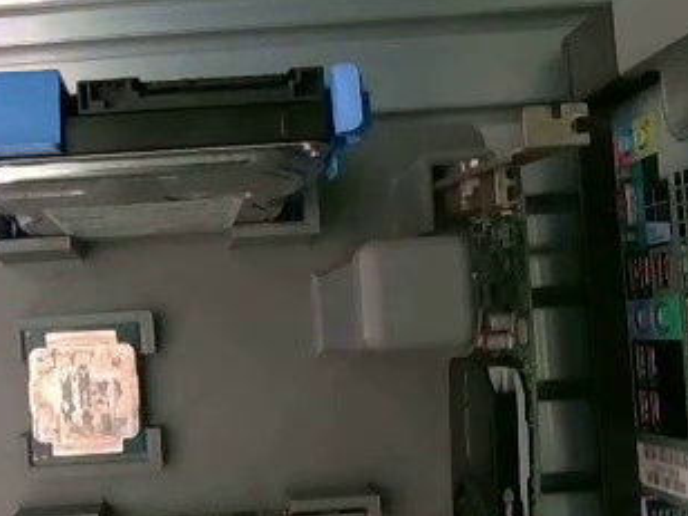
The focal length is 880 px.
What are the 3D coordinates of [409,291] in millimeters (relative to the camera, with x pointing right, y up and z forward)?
(16, -9, 234)

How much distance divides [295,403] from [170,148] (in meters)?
0.169

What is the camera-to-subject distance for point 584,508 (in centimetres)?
38.5

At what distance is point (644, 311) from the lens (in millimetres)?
365

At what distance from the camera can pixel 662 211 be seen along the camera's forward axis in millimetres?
349

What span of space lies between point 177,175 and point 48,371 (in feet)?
0.471

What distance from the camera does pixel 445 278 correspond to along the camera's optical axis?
23.5cm

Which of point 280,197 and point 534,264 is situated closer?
point 280,197

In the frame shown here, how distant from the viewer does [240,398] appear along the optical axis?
356 millimetres

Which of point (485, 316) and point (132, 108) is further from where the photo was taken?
point (485, 316)

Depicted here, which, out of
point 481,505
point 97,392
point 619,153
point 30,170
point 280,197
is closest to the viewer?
point 30,170

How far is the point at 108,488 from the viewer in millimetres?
344

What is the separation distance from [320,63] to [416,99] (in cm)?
4.3

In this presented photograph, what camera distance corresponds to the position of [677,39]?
306 millimetres

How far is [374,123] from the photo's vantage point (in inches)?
15.24

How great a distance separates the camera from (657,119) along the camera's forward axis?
0.351 metres

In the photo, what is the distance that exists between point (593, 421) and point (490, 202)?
13.1 cm

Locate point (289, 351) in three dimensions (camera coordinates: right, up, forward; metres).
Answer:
(-0.023, -0.039, 0.362)

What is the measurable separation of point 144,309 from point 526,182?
171 millimetres

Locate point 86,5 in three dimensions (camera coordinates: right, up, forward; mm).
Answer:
(-109, 107, 370)

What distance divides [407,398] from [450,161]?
0.098m

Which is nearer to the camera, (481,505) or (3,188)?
(3,188)

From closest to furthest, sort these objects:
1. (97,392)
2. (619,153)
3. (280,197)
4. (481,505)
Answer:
(280,197) < (481,505) < (97,392) < (619,153)
